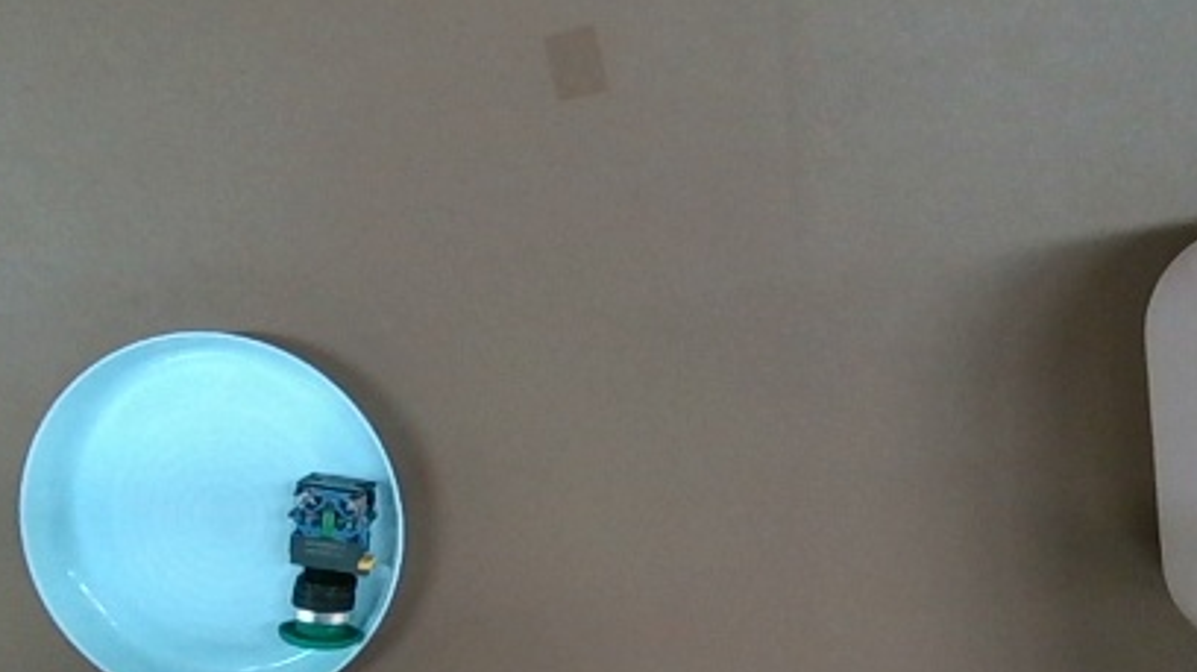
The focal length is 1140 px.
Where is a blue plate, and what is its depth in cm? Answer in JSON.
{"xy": [162, 470], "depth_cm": 54.9}
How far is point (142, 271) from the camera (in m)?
0.537
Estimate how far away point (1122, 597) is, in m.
0.540
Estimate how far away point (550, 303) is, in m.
0.531
